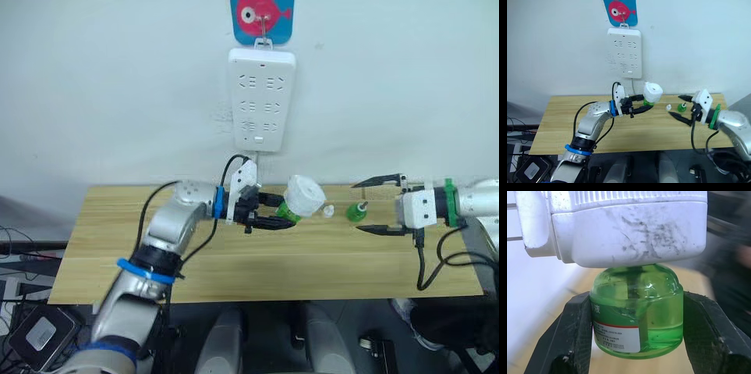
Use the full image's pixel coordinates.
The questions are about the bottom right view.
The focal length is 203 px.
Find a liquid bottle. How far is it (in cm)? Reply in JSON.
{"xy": [636, 314], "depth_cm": 7.4}
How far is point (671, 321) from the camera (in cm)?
7.7
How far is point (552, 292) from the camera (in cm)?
33.9
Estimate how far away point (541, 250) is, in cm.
6.8
